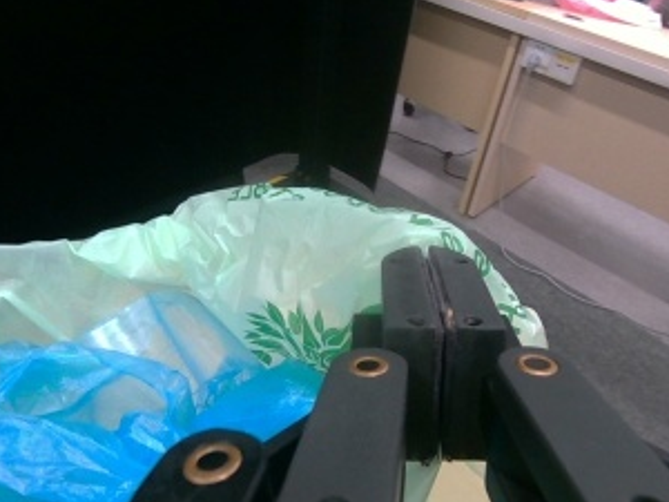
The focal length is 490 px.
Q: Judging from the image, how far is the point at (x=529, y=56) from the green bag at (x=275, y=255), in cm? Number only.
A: 151.2
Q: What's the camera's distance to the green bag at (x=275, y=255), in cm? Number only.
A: 17.6
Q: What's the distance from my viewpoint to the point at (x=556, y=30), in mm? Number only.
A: 1333
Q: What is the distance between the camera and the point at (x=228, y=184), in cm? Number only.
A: 160.0
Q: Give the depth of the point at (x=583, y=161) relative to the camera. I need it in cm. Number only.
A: 146.7
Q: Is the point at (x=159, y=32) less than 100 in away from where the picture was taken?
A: yes
